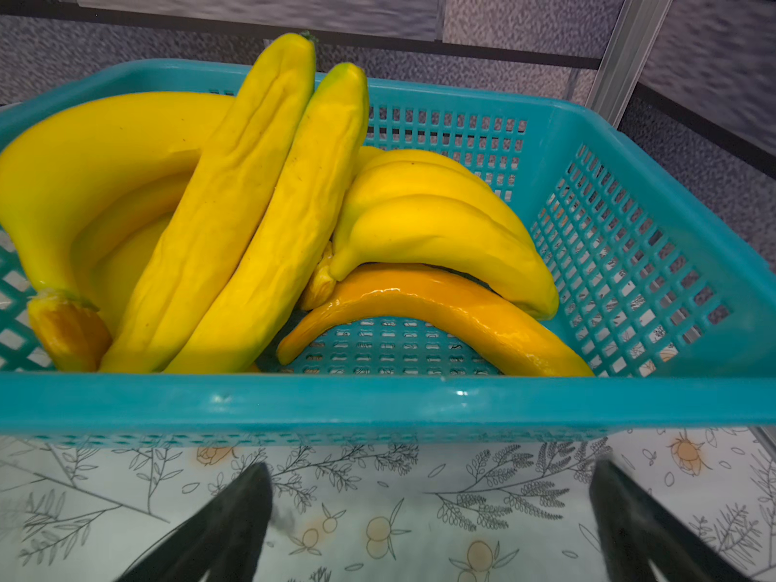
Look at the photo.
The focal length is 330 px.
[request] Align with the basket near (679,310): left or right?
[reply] right
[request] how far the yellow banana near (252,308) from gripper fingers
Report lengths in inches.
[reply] 4.6 in
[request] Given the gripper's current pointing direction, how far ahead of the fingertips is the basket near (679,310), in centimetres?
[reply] 7.8 cm
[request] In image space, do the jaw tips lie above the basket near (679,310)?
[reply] no
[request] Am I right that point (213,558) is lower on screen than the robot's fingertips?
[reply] yes
